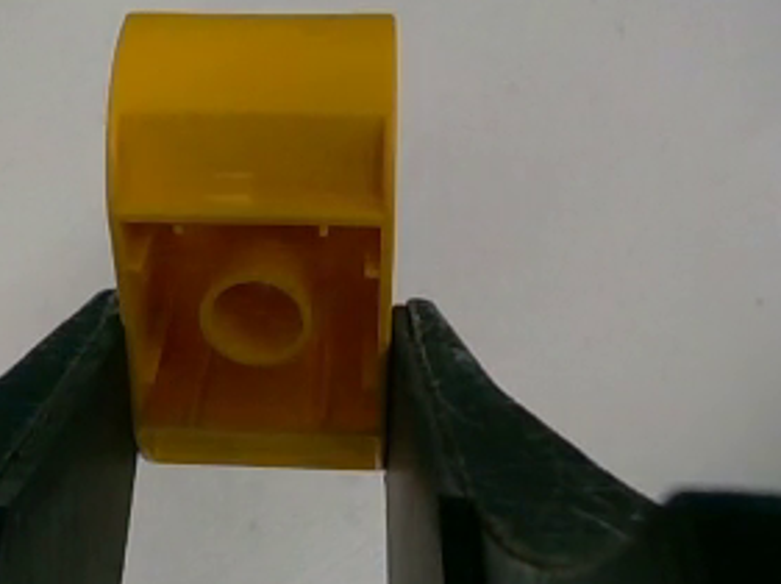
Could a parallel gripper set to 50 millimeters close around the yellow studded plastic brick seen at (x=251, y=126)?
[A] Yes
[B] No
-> A
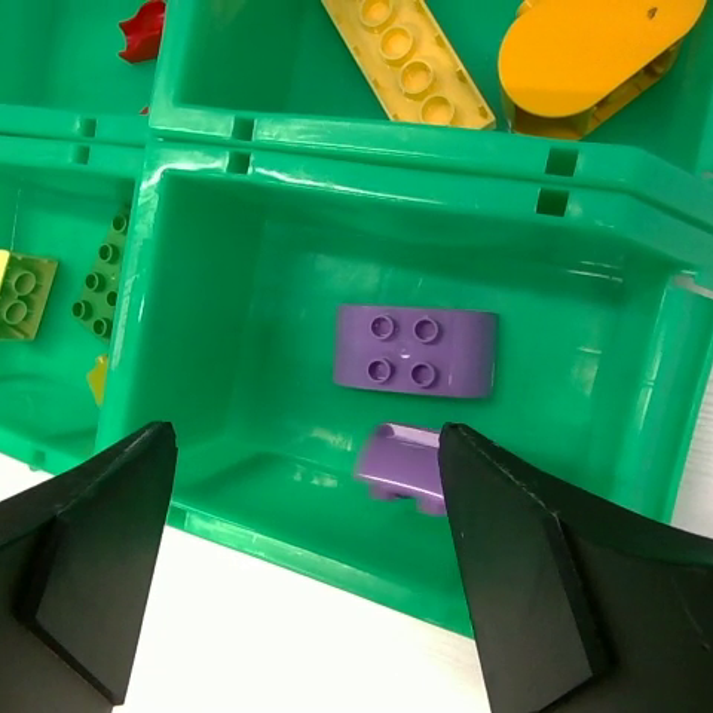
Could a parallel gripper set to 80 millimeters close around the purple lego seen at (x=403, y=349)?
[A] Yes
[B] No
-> A
